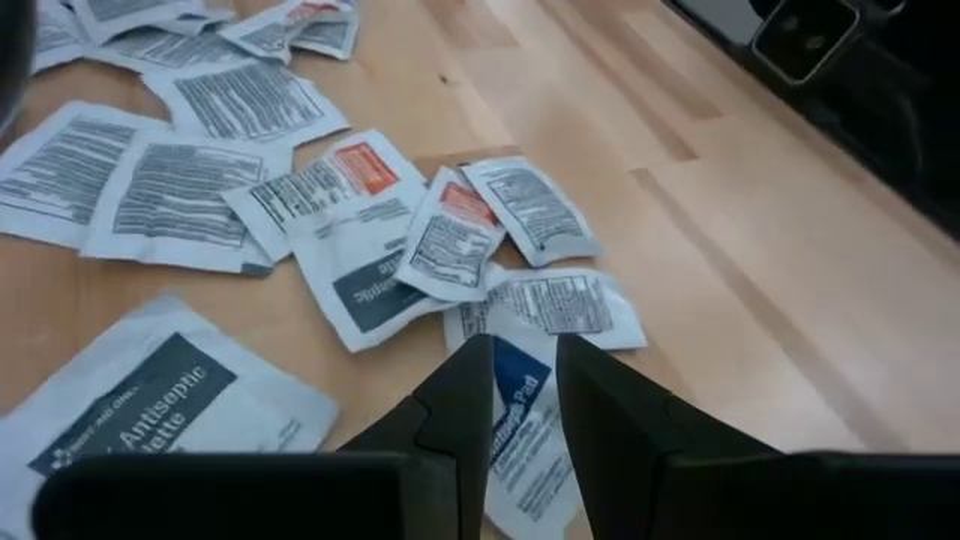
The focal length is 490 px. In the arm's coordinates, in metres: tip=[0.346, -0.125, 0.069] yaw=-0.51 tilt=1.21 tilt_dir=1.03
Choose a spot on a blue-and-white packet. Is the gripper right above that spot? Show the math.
Blue-and-white packet: at (510, 420)
Spot straight below the gripper: (515, 413)
Gap right in the image ~ -0.001 m
Gap up in the image ~ -0.002 m
Image right, in the arm's axes = (cos(yaw), sin(yaw)) = (cos(-0.51), sin(-0.51)) = (0.873, -0.488)
Image up, in the arm's axes = (-sin(yaw), cos(yaw)) = (0.488, 0.873)
Move = gap right * image right + gap up * image up = -0.001 * (0.873, -0.488) + (-0.002) * (0.488, 0.873) = (-0.002, -0.001) m
New position = tip + move = (0.346, -0.125) + (-0.002, -0.001) = (0.344, -0.126) m
Length of the move = sqrt((-0.002)**2 + (-0.001)**2) = 0.002 m
Lined up (within 0.02 m)? 0.002 < 0.02, so yes
